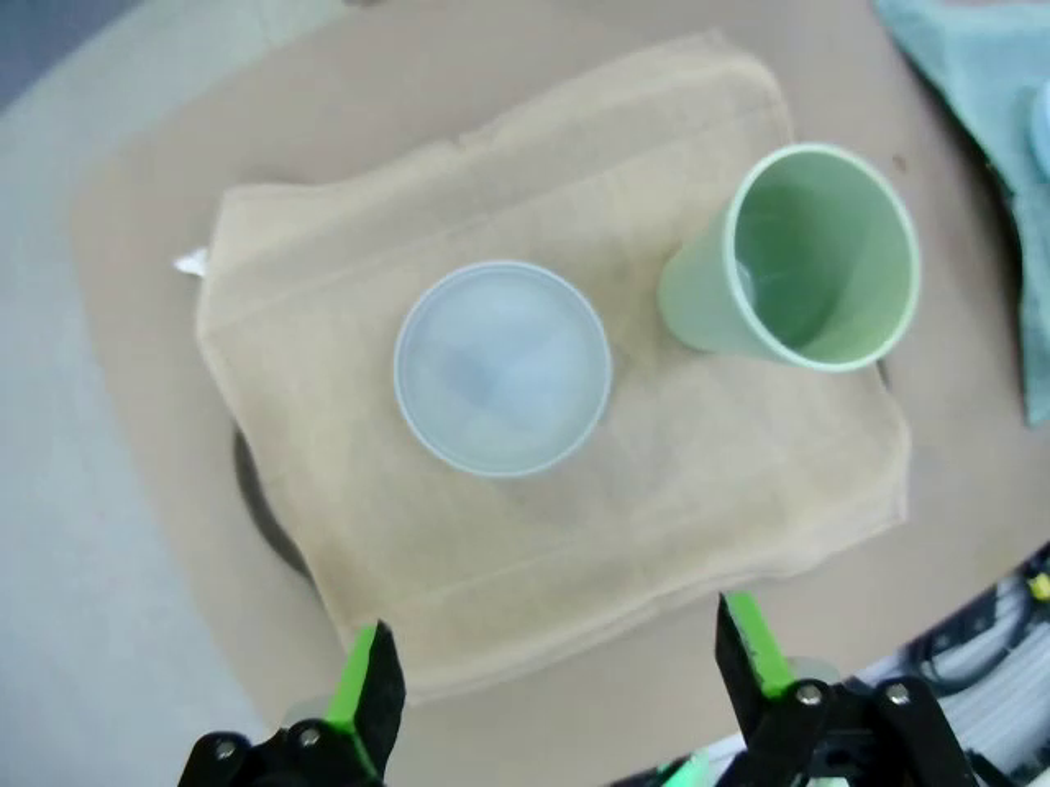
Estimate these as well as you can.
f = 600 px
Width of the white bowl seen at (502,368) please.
approx. 4.8 inches
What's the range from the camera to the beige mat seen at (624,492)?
approx. 14.8 inches
